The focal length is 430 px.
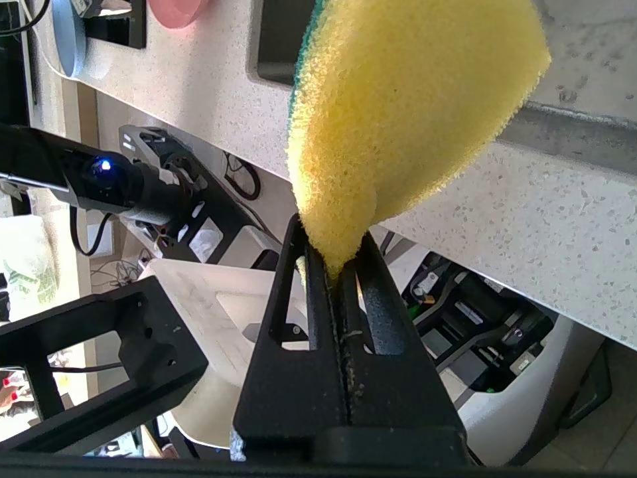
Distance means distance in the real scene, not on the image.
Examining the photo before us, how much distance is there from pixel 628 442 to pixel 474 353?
0.41 metres

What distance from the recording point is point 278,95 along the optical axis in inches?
19.48

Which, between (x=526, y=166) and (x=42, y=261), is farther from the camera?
(x=42, y=261)

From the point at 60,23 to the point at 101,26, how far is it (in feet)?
0.57

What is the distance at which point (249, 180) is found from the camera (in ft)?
6.75

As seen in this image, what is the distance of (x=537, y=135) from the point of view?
35.7 cm

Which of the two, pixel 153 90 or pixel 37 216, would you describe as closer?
pixel 153 90

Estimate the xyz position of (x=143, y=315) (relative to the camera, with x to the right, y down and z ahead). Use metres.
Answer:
(-0.130, 0.057, 0.307)

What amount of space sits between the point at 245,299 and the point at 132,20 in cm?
58.3

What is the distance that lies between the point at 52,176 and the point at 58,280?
3.879 ft

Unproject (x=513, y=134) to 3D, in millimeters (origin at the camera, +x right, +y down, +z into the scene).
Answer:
(154, -83, 350)

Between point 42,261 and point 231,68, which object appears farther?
point 42,261

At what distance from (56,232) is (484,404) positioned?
1.41m

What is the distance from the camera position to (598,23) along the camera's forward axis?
0.43 metres

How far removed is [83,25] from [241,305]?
0.81 m

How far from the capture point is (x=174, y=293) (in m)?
0.33

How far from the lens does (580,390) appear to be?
95.4 cm

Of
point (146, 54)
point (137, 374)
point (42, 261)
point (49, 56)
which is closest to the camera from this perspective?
point (137, 374)

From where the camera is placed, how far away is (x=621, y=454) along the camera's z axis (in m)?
1.11

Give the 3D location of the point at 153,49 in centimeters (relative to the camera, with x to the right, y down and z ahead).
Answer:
(-27.2, -31.2, 68.0)

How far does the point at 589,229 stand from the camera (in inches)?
11.66

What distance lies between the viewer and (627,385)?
3.497 feet

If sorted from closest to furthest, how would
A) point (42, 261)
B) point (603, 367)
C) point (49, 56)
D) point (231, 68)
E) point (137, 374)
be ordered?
point (137, 374), point (231, 68), point (603, 367), point (49, 56), point (42, 261)
